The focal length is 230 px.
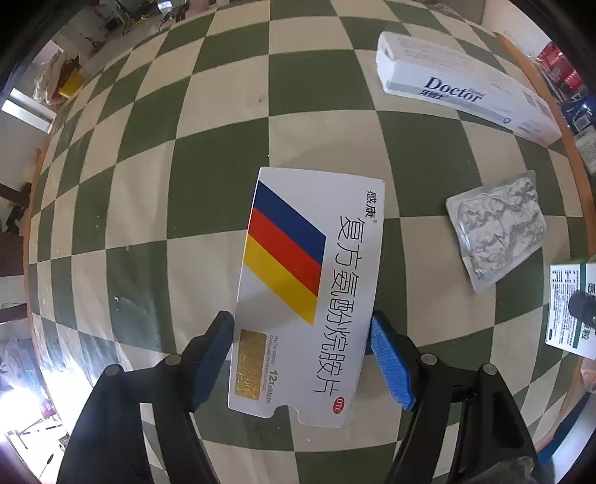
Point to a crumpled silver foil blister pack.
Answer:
(499,231)

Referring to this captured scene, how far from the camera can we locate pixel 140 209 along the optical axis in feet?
0.49

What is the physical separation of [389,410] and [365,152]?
0.18 meters

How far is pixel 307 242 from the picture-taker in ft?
0.35

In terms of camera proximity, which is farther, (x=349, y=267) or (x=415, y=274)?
(x=415, y=274)

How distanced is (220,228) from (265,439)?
0.16 m

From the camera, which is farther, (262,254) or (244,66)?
(244,66)

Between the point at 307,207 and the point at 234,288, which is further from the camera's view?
the point at 234,288

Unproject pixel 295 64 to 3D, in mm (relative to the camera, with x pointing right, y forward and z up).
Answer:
(-3, 149, 166)

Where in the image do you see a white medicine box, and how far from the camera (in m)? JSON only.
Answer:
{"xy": [308, 290], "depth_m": 0.103}

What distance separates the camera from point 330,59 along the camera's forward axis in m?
0.15

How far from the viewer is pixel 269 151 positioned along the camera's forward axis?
0.14 metres

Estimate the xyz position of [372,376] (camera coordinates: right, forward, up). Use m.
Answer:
(0.048, 0.128, -0.082)

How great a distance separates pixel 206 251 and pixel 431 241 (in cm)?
14.9

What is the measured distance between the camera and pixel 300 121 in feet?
0.47

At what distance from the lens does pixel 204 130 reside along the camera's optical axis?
0.490 ft

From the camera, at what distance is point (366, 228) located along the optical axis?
106 millimetres

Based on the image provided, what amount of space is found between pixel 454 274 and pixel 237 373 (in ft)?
0.49

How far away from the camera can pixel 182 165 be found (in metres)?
0.15
